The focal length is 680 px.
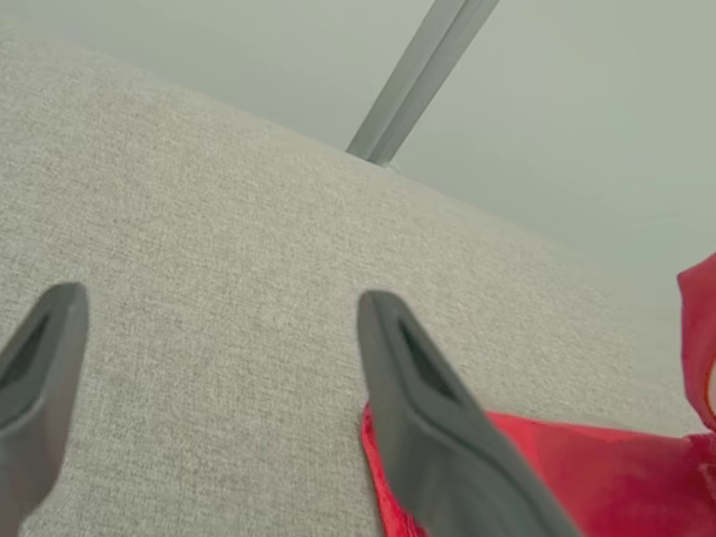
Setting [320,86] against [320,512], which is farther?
[320,86]

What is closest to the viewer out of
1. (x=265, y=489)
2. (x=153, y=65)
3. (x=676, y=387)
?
(x=265, y=489)

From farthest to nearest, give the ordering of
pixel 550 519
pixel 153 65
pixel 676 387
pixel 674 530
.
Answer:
pixel 153 65 > pixel 676 387 > pixel 674 530 > pixel 550 519

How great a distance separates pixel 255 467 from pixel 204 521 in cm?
3.0

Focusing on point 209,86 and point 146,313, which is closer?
point 146,313

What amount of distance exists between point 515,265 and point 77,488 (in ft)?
1.159

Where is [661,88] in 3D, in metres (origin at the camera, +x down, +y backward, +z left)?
(-0.207, -0.865, -0.339)

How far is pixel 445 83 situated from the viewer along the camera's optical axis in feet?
2.686

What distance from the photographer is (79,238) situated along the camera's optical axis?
270mm

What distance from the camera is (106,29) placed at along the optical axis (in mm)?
697

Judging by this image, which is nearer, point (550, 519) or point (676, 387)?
point (550, 519)

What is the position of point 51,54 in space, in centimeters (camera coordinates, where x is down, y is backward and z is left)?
(-13.6, -39.1, 18.9)

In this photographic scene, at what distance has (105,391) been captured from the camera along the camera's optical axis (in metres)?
0.225

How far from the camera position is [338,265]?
358 mm

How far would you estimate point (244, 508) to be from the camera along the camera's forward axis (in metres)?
0.225

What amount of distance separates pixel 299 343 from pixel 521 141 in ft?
2.130

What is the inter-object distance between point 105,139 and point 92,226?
0.078m

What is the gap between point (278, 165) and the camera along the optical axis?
1.389ft

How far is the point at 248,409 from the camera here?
0.254m

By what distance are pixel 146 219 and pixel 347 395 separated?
0.121 m

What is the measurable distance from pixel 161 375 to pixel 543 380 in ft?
0.701

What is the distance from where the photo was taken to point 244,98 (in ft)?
2.541

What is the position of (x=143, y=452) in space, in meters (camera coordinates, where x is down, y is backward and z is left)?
(0.062, -0.217, 0.071)
